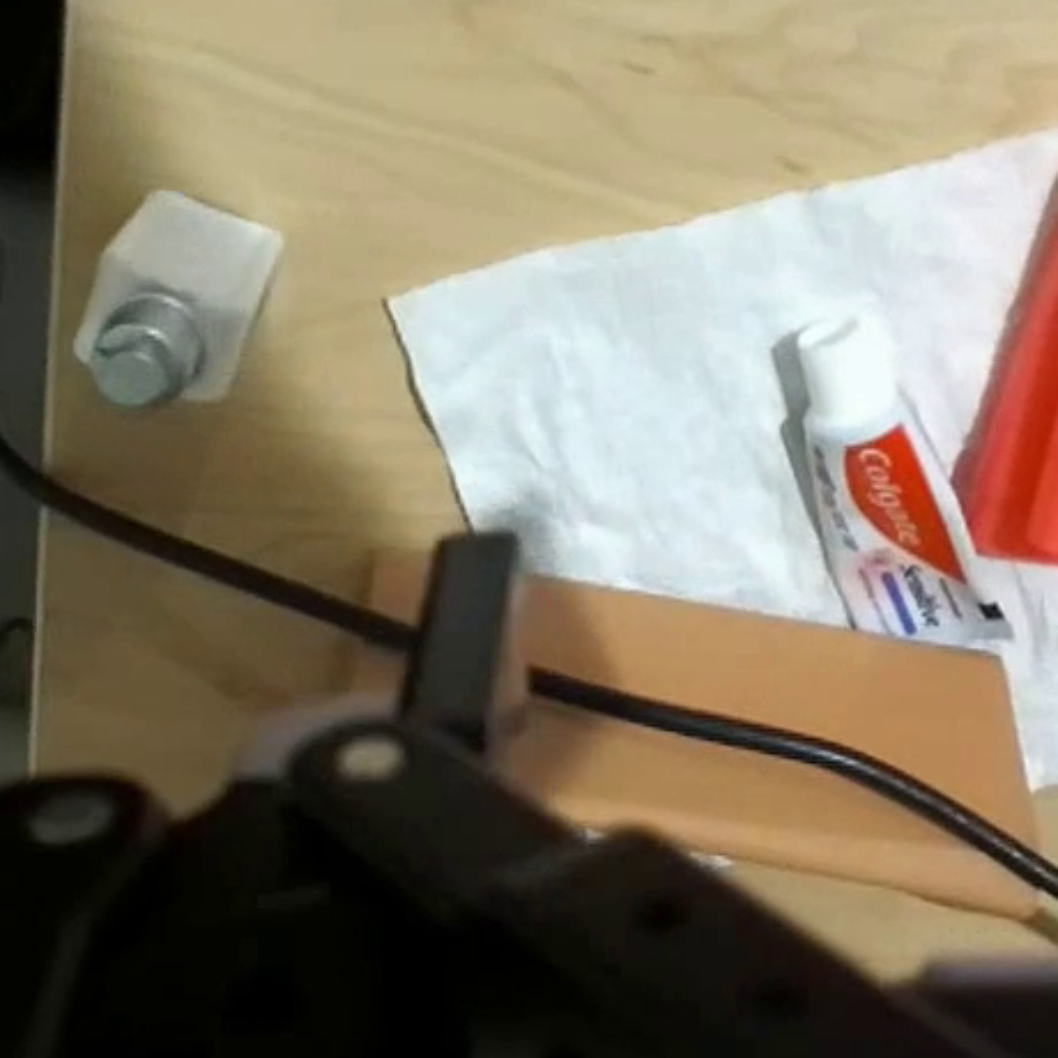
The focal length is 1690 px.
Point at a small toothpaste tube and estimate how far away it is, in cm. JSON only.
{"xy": [893, 497], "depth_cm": 41.4}
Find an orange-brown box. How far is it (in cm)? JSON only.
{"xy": [847, 679], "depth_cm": 42.3}
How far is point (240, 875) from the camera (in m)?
0.11
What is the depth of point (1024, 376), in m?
0.40
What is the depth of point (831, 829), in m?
0.40
